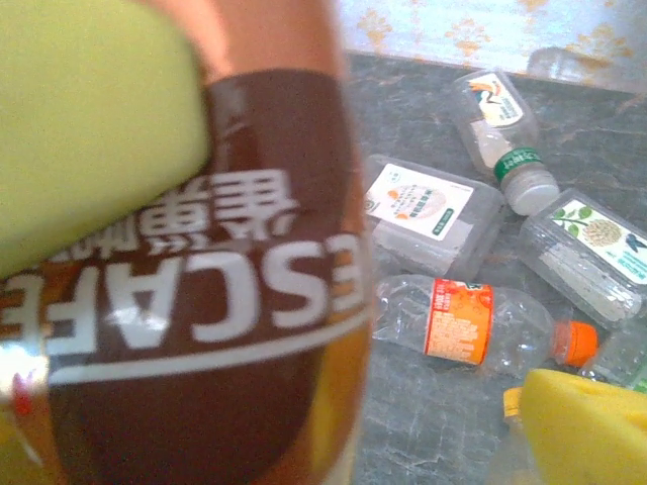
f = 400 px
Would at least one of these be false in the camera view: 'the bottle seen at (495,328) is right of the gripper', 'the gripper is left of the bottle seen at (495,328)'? no
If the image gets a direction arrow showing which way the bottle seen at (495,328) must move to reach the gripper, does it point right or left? left
